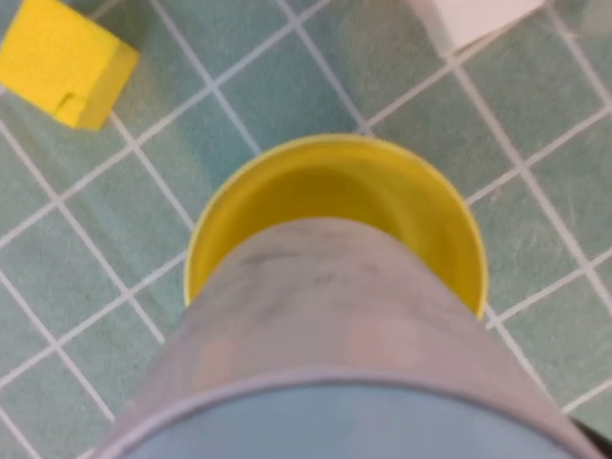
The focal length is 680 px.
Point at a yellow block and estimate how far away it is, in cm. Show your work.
Pixel: (58, 61)
Edge pixels: (36, 105), (89, 20)
Apparent span = sqrt((89 - 36)^2 + (105 - 20)^2) = 100 px
True span: about 3.4 cm
Distance = focal length * true span / apparent span = 680 * 3.4 / 100 = 23.1 cm
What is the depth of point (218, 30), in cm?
25.2
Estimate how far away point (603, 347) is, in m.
0.264
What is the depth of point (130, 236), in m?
0.268
